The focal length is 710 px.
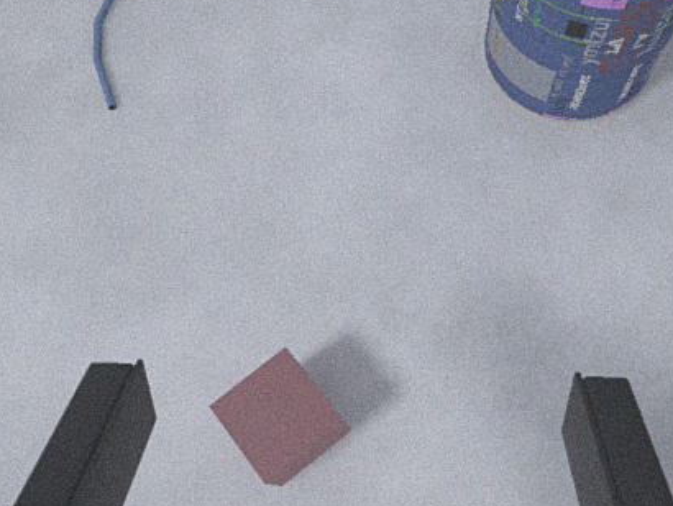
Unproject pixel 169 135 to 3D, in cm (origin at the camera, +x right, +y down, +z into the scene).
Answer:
(-6.6, -4.6, 28.8)

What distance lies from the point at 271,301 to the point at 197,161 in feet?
0.214

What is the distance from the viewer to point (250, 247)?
268 mm

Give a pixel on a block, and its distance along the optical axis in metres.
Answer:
(279, 419), 0.215 metres

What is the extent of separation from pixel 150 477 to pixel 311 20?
0.621 feet

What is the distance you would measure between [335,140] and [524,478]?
14.3cm

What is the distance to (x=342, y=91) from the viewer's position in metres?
0.287

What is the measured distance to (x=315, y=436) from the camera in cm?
21.3

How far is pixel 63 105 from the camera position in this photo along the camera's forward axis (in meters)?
0.297

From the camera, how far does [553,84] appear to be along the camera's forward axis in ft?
0.817

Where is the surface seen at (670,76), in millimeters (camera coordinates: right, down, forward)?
(131, -69, 274)

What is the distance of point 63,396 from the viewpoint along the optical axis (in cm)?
25.6

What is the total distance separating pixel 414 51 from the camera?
0.949ft

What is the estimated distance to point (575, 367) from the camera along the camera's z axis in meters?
0.240
